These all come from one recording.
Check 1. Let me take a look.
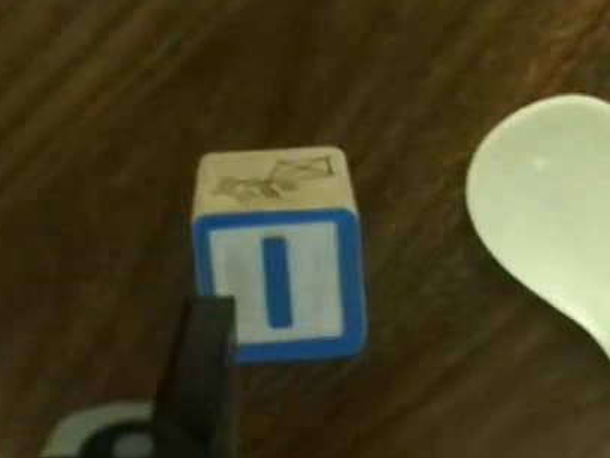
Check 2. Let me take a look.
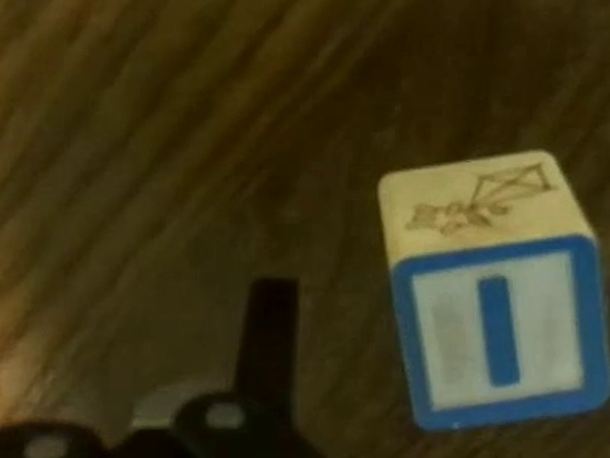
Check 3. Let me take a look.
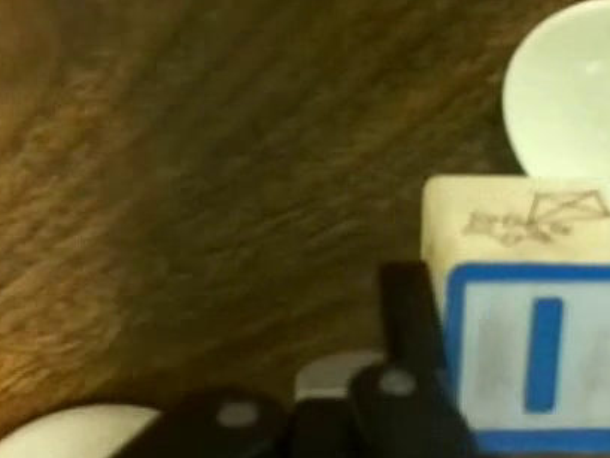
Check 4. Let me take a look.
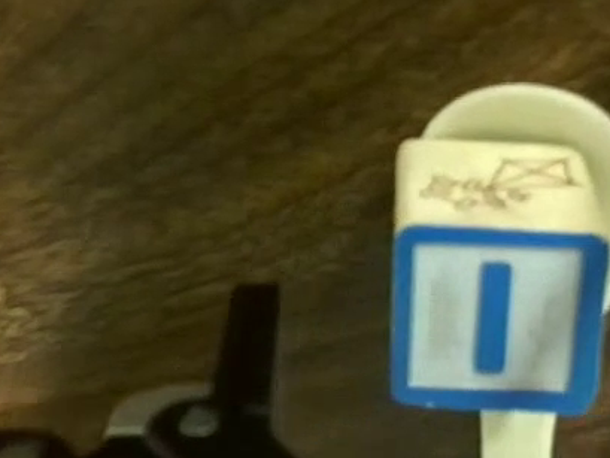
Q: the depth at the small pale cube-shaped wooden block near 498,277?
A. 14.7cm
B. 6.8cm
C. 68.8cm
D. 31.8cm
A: A
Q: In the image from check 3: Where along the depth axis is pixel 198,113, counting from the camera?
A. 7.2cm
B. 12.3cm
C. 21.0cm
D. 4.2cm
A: C
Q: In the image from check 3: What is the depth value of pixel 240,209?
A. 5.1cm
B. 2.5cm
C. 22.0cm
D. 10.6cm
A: C
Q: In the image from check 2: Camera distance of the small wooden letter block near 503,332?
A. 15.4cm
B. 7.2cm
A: A
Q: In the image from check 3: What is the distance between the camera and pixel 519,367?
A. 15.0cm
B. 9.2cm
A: A
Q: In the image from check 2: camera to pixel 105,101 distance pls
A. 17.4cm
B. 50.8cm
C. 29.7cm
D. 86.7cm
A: A
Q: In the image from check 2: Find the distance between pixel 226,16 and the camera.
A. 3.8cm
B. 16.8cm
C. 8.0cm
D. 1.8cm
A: B
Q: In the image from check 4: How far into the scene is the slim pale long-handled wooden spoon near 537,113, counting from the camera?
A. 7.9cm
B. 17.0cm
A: B
